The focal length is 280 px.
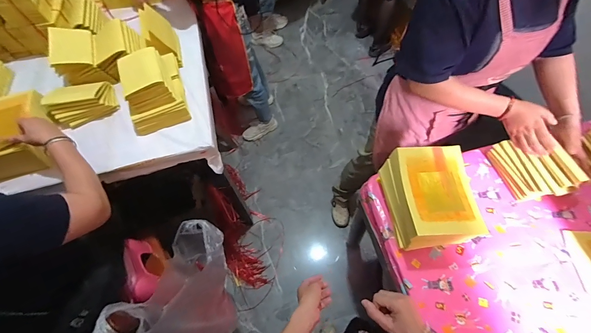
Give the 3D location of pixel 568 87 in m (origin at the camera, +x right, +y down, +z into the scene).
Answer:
(0.726, -0.209, 0.751)

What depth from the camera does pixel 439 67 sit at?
2.192 feet

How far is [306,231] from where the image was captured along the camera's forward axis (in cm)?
158.3

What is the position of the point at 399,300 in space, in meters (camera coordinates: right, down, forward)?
(0.195, 0.249, 0.528)

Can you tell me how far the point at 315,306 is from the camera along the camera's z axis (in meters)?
0.58

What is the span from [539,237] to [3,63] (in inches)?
68.78

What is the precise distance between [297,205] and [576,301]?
1155 mm

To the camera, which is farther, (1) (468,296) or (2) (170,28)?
(2) (170,28)

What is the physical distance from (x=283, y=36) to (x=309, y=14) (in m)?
0.39

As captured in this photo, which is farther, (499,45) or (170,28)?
(170,28)

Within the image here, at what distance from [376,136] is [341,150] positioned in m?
0.66

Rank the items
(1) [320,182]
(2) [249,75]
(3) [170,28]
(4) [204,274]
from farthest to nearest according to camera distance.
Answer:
(1) [320,182] → (2) [249,75] → (3) [170,28] → (4) [204,274]

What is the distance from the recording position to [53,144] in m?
0.71

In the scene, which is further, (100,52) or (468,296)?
(100,52)

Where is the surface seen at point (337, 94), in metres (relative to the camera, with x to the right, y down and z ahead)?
(0.289, -0.493, 1.940)

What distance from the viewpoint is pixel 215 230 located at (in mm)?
910

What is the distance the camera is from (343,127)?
70.72 inches

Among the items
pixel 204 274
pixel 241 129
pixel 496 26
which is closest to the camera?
pixel 496 26

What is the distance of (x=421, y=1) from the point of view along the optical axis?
626 mm

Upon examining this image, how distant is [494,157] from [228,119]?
54.94 inches

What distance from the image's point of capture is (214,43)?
4.022ft

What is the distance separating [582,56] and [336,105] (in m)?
1.18

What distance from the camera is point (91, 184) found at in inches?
26.89
